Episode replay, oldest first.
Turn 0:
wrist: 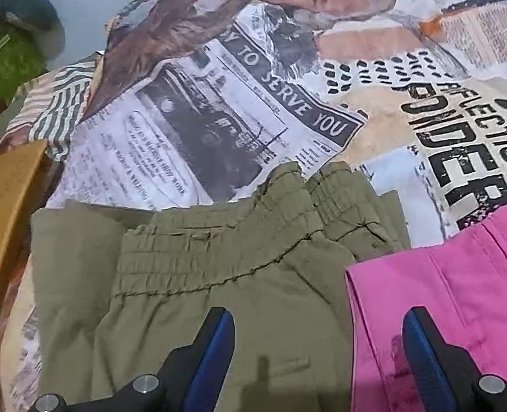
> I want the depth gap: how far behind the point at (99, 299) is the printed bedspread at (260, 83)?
about 12.8 centimetres
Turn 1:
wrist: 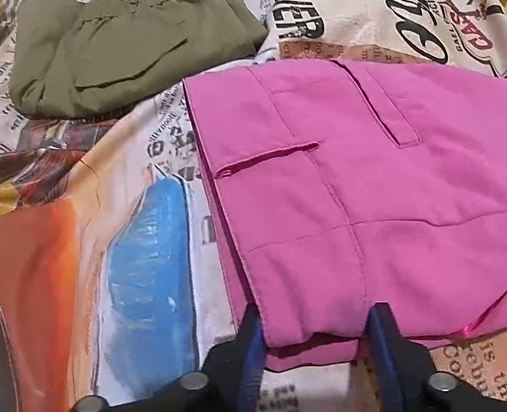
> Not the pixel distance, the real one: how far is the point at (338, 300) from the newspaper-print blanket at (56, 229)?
about 22.1 centimetres
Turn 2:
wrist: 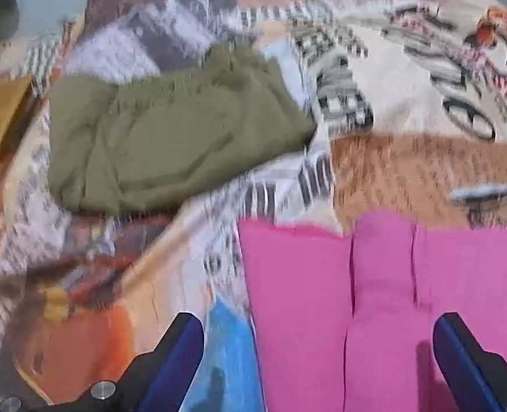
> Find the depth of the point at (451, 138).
about 28.4 centimetres
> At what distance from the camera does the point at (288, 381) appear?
about 13.0 centimetres
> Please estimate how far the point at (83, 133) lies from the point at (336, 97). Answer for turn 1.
about 23.6 centimetres
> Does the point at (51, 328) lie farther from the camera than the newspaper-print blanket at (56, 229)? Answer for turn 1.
nope
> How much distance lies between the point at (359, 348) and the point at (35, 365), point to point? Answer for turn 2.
about 23.0 centimetres
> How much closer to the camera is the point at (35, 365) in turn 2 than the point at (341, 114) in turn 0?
9.5 centimetres
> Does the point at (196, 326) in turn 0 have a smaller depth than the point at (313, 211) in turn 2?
yep
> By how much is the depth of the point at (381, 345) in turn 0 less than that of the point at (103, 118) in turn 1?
18.0 centimetres
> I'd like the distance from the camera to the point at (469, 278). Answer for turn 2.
about 14.4 centimetres
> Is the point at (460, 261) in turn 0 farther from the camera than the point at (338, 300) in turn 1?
yep
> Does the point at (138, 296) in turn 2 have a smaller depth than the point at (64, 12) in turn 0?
yep
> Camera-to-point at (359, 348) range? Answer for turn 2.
about 12.8 centimetres
